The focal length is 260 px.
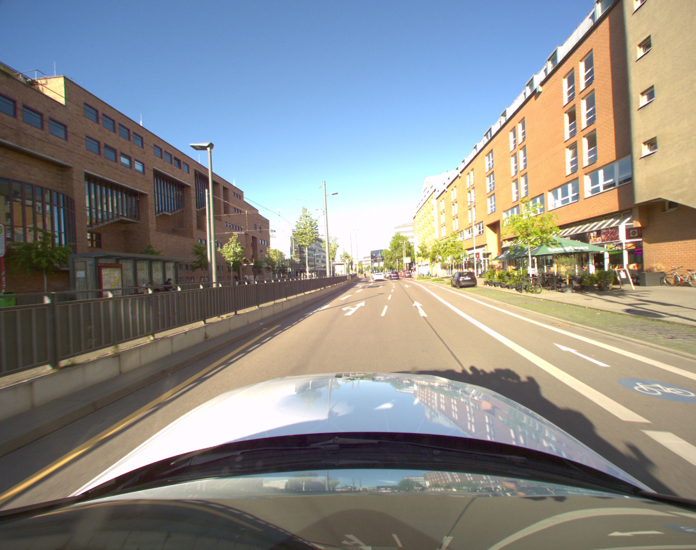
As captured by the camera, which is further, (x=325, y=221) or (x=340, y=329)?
(x=325, y=221)

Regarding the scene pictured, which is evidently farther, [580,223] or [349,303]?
[580,223]

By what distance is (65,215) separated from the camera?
23584mm

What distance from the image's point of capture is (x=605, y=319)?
26.7 feet

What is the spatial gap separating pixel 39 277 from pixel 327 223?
2591 centimetres

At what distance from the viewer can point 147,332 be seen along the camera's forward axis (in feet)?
15.0

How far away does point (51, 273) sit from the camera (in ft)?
67.2

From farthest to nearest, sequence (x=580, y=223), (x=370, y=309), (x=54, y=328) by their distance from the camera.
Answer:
1. (x=580, y=223)
2. (x=370, y=309)
3. (x=54, y=328)

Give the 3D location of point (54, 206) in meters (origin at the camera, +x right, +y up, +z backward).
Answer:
(-25.75, 5.69, -22.47)

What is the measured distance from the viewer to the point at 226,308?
7076 millimetres

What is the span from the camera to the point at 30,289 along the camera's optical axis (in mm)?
22449

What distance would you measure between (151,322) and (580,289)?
2019 centimetres

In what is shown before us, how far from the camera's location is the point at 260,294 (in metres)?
9.17

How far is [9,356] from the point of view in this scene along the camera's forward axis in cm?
286

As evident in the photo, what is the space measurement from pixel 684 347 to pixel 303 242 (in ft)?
56.0

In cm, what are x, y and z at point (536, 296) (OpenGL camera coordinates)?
(1005, -124, -1429)

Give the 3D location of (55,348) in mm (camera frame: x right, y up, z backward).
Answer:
(-3727, -925, -3264)

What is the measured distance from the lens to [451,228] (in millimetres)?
50519

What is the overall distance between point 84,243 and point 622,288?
43817mm

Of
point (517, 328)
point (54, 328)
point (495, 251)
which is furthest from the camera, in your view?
point (495, 251)

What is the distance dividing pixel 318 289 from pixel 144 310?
14.8 metres

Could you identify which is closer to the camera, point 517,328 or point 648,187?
point 517,328

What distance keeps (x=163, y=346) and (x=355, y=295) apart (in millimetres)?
14991
